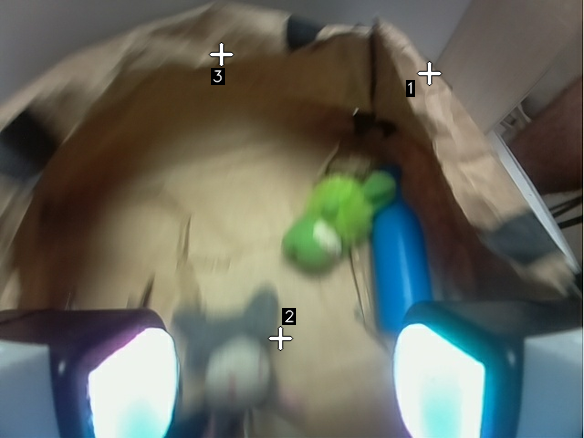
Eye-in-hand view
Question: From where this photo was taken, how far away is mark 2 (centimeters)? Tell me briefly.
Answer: 18.3 centimeters, roughly.

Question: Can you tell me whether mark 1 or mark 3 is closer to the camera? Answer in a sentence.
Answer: It's mark 1.

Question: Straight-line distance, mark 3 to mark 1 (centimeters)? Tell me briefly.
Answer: roughly 11.4 centimeters

